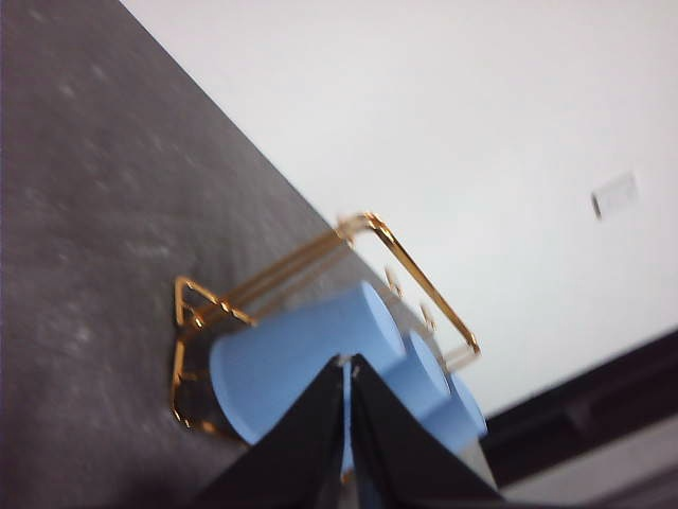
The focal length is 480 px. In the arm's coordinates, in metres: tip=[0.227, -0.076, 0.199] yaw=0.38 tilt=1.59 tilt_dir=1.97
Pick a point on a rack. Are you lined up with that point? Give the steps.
Rack: at (408, 265)
Going straight down, the gripper lands: below the picture
Error right in the picture ≈ 0.077 m
Error up in the picture ≈ 0.243 m
Picture right, in the arm's axes = (cos(yaw), sin(yaw)) = (cos(0.38), sin(0.38)) = (0.929, 0.371)
Picture up, in the arm's axes = (-sin(yaw), cos(yaw)) = (-0.371, 0.929)
Move = error right × picture right + error up × picture up = 0.077 × (0.929, 0.371) + 0.243 × (-0.371, 0.929) = (-0.019, 0.254) m
Goal = tip + move = (0.227, -0.076) + (-0.019, 0.254) = (0.208, 0.178) m
Length of the move = √((-0.019)² + 0.254²) = 0.255 m
Lined up (within 0.02 m)? 0.255 ≥ 0.02, so no
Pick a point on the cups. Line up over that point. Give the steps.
Cups: at (297, 355)
Going straight down, the gripper lands: below the picture
Error right in the picture ≈ 0.053 m
Error up in the picture ≈ 0.155 m
Picture right, in the arm's axes = (cos(yaw), sin(yaw)) = (cos(0.38), sin(0.38)) = (0.929, 0.371)
Picture up, in the arm's axes = (-sin(yaw), cos(yaw)) = (-0.371, 0.929)
Move = error right × picture right + error up × picture up = 0.053 × (0.929, 0.371) + 0.155 × (-0.371, 0.929) = (-0.008, 0.164) m
Goal = tip + move = (0.227, -0.076) + (-0.008, 0.164) = (0.219, 0.088) m
Length of the move = √((-0.008)² + 0.164²) = 0.164 m
Lined up before moving (within 0.02 m)? 0.164 ≥ 0.02, so no
